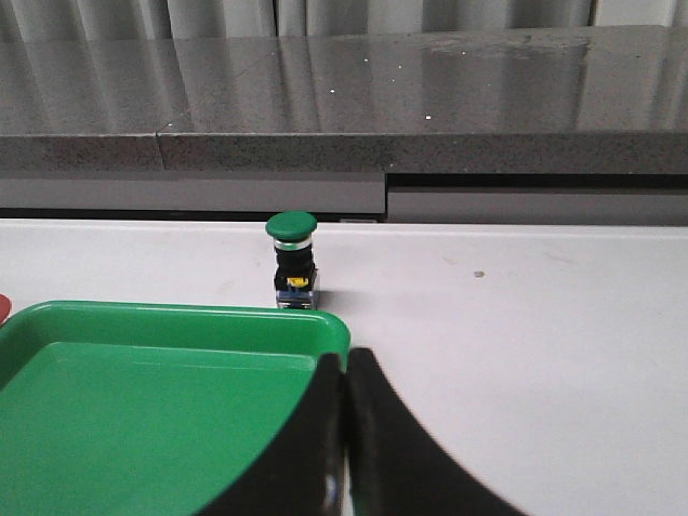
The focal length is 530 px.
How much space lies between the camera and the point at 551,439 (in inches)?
12.35

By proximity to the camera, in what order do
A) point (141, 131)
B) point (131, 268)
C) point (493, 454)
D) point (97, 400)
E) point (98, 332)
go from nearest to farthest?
point (493, 454) → point (97, 400) → point (98, 332) → point (131, 268) → point (141, 131)

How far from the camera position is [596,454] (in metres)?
0.304

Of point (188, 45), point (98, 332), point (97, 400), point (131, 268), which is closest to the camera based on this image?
point (97, 400)

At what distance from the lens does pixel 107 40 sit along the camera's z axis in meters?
1.025

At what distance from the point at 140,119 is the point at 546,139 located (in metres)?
0.412

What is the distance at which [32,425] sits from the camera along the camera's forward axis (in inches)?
13.23

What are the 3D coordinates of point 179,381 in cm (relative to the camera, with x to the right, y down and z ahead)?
(-11.2, 8.4, 36.6)

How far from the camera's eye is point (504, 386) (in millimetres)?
350

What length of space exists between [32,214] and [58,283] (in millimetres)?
169

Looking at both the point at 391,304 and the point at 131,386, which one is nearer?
the point at 131,386

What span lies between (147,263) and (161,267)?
1.9 centimetres

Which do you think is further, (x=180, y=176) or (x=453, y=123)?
(x=180, y=176)

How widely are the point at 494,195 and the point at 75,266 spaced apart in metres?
0.411

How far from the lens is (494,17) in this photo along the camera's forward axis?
97.0cm

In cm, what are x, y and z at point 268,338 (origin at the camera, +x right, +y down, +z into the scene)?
(-5.4, 5.7, 38.3)

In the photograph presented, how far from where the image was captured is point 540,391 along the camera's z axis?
13.64 inches

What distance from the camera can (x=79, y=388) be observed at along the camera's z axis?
363 millimetres

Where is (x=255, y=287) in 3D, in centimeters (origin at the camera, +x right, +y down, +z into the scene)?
(-7.7, 2.5, 46.3)

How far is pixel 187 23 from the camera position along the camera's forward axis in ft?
3.277

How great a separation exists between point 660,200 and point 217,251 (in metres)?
0.427

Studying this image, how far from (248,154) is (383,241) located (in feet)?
0.520

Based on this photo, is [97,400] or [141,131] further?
[141,131]
